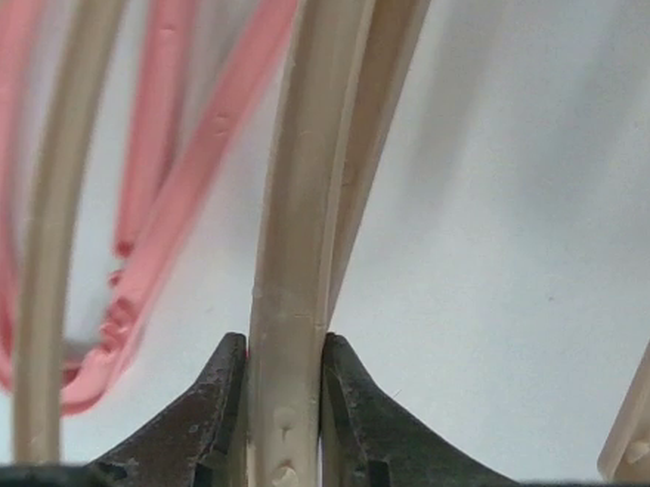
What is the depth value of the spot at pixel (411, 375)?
Roughly 0.245 meters
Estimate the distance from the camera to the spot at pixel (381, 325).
Roughly 0.245 meters
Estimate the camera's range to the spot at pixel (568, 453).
Roughly 0.233 meters
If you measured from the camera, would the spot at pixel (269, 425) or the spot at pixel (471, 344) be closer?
The spot at pixel (269, 425)
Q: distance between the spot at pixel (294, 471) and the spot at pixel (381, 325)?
Roughly 0.125 meters
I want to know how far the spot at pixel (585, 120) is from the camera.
Roughly 0.210 meters
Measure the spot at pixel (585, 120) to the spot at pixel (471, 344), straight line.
Roughly 0.086 meters
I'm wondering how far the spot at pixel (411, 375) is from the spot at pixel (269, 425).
Roughly 0.130 meters
